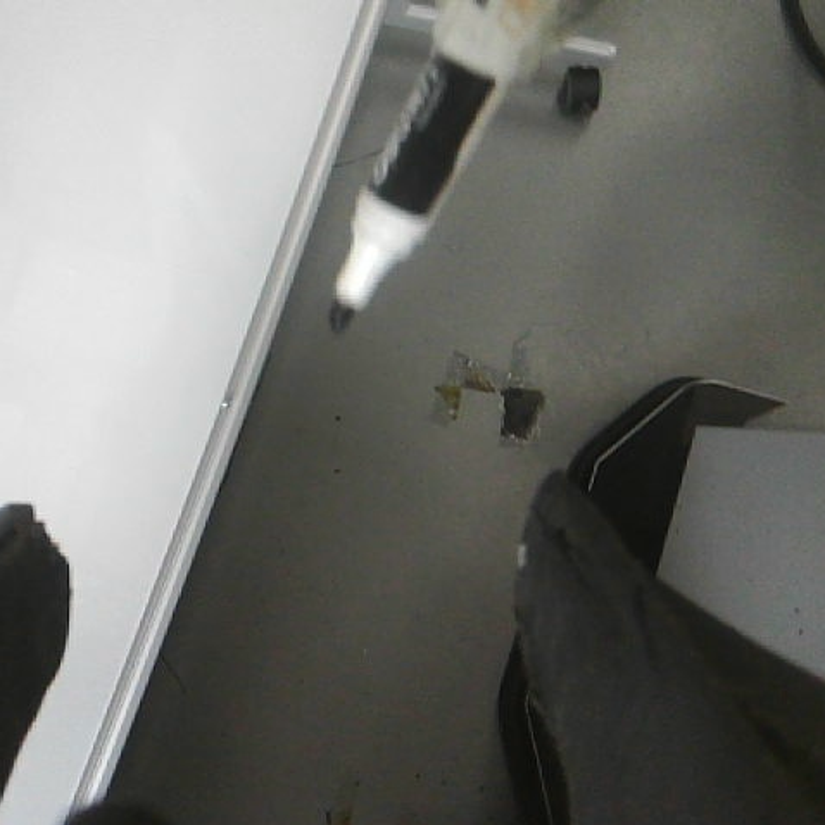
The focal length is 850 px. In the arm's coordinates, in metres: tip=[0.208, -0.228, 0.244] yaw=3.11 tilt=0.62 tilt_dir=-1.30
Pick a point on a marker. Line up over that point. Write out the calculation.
Marker: pixel (428, 137)
Spot straight below the gripper: (422, 589)
Error right in the image ≈ 0.018 m
Error up in the image ≈ 0.085 m
Image right, in the arm's axes = (cos(yaw), sin(yaw)) = (cos(3.11), sin(3.11)) = (-1.000, 0.032)
Image up, in the arm's axes = (-sin(yaw), cos(yaw)) = (-0.032, -1.000)
Move = error right · image right + error up · image up = 0.018 · (-1.000, 0.032) + 0.085 · (-0.032, -1.000) = (-0.021, -0.084) m
New position = tip + move = (0.208, -0.228) + (-0.021, -0.084) = (0.187, -0.312) m
Length of the move = √((-0.021)² + (-0.084)²) = 0.087 m
Lined up before the move (within 0.02 m)? 0.087 ≥ 0.02, so no
